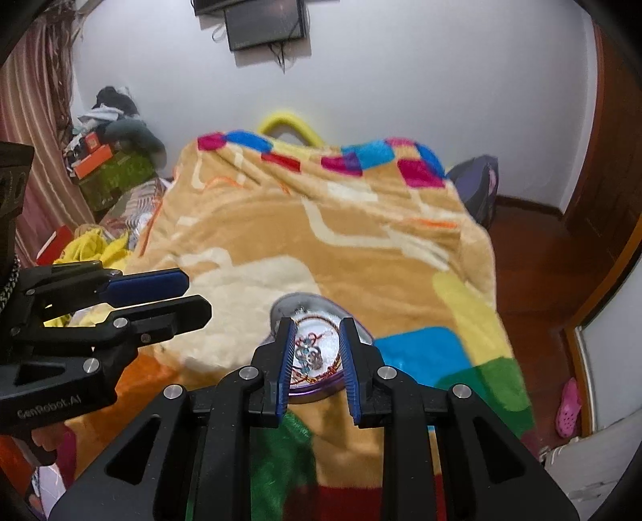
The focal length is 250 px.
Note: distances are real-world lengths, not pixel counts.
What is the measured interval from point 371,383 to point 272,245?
255 millimetres

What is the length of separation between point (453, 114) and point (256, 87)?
3.556 ft

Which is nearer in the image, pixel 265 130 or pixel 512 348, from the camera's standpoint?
pixel 512 348

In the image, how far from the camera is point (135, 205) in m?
0.890

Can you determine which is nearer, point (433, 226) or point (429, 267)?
point (429, 267)

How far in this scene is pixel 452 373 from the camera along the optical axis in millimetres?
185

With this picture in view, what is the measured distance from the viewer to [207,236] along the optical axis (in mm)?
343

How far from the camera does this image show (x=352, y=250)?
12.00 inches

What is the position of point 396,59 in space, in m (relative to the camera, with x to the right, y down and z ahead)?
(0.415, -1.026, 0.862)

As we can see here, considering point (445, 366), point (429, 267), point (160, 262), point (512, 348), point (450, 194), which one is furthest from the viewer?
point (512, 348)

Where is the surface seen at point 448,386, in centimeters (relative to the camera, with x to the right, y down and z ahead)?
(12.0, 10.8, 17.6)

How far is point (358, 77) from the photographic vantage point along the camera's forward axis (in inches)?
38.52

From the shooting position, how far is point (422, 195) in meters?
0.519

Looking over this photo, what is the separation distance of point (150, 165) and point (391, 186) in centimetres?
172.9

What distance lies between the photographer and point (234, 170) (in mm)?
561

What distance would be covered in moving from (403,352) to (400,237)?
19.5 centimetres

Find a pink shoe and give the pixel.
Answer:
(568, 409)

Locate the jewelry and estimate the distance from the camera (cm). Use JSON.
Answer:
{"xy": [311, 355], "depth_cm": 20.1}

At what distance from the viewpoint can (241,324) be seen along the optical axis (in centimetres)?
25.3
